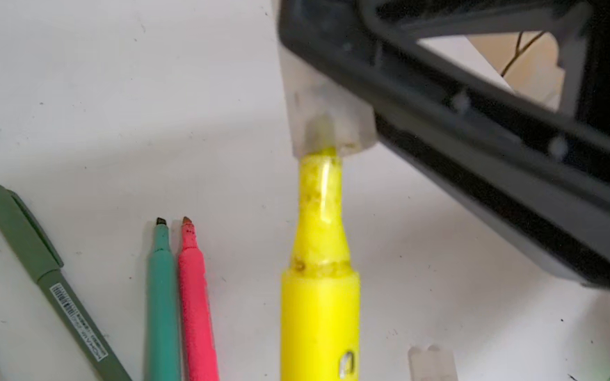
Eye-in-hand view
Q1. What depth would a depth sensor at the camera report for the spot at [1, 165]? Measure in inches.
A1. 10.4

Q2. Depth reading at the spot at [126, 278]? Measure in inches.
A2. 10.0

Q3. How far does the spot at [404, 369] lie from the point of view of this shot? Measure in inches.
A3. 11.3

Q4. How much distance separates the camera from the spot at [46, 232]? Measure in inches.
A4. 9.9

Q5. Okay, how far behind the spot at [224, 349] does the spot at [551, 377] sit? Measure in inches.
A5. 3.4

